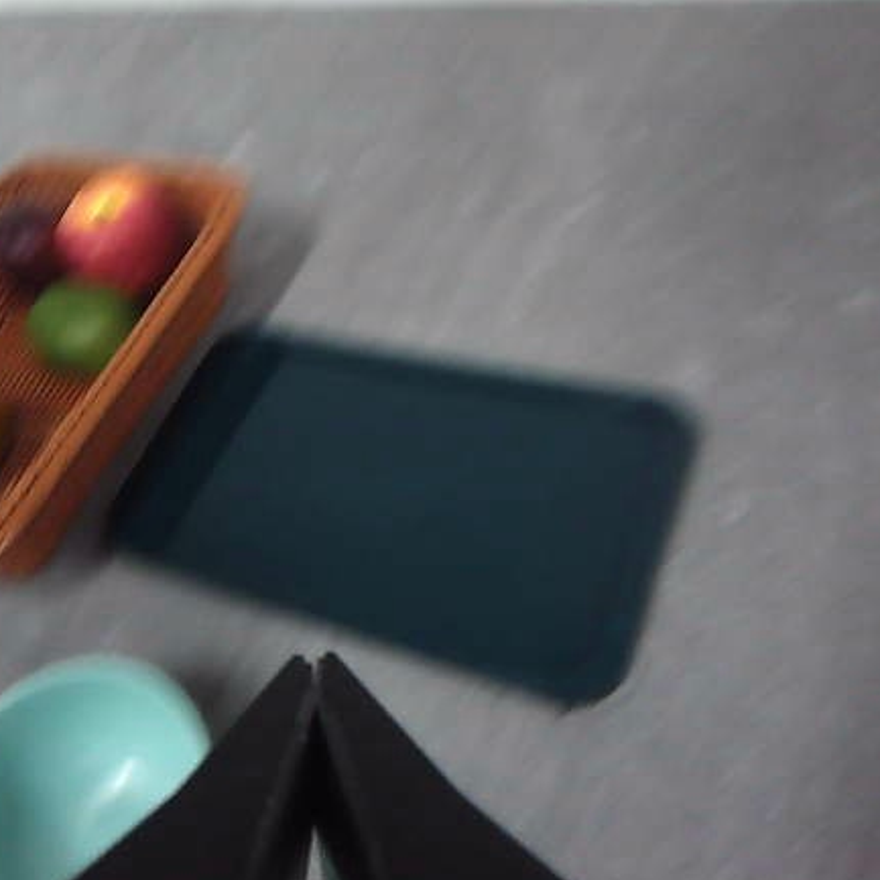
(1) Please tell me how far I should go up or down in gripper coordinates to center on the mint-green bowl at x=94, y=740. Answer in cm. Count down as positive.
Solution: 18.5
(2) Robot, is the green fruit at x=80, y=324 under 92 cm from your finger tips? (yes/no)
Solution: yes
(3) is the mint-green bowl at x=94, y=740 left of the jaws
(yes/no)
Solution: yes
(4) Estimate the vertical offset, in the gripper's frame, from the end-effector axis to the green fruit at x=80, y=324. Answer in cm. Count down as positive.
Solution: 3.8
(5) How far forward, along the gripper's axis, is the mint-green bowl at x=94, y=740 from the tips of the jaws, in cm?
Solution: 22.5
